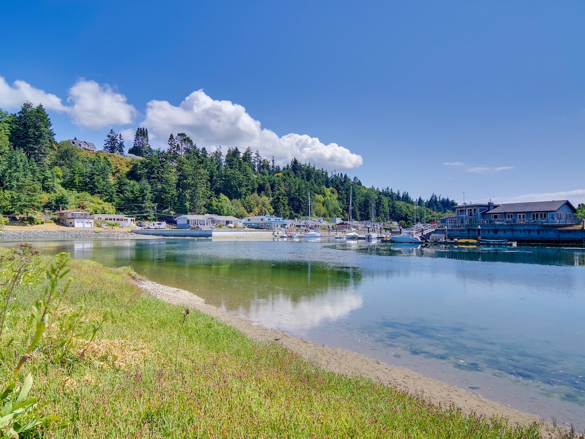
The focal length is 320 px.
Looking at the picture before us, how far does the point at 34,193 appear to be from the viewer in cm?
8042

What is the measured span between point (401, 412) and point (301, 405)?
189 cm

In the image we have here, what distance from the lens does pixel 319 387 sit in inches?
250

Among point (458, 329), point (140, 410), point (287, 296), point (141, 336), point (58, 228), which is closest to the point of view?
point (140, 410)

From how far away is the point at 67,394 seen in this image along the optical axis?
4.47 m

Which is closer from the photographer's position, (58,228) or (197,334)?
(197,334)

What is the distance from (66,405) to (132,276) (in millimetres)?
22023

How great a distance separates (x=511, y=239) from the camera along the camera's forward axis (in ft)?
246

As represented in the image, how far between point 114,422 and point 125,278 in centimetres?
1924

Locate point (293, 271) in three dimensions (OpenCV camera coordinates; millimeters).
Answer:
(168, 5172, 31937)

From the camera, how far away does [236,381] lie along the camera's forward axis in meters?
5.47

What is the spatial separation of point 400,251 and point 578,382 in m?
52.0

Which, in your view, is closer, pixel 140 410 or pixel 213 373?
pixel 140 410

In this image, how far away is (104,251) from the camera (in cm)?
4870

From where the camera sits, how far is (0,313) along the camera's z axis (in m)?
4.68

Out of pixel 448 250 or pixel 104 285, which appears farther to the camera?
pixel 448 250

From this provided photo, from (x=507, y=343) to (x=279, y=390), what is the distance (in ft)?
37.8

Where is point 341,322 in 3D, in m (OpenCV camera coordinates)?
(2.29, 4.85, 15.09)

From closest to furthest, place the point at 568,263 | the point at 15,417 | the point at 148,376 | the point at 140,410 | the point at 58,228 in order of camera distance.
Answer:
the point at 15,417 → the point at 140,410 → the point at 148,376 → the point at 568,263 → the point at 58,228

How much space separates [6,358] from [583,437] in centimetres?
1034

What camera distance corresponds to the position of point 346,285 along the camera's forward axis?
24.7 meters

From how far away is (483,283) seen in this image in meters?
26.1

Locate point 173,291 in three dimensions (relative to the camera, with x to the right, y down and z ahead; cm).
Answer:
(-751, 458, 2073)
